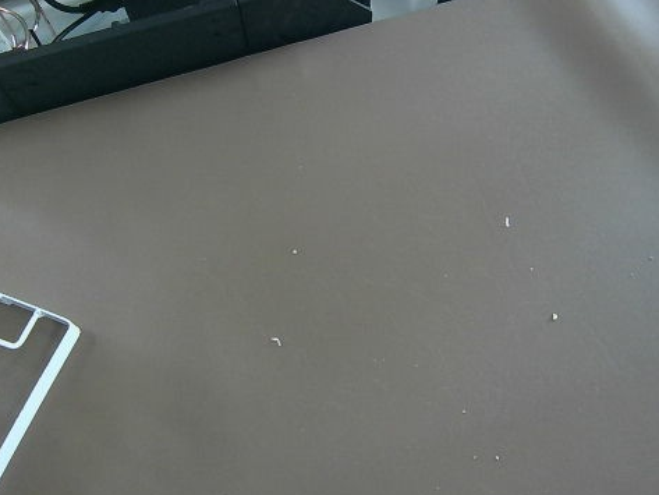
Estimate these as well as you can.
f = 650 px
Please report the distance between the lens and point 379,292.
16.8 in
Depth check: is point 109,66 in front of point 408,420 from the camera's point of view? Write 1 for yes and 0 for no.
0
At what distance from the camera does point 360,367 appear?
16.0 in
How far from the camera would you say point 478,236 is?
17.3 in
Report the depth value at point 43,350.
16.4 in
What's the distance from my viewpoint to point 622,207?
17.5 in
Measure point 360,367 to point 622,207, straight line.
8.4 in
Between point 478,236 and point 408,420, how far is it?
5.2 in
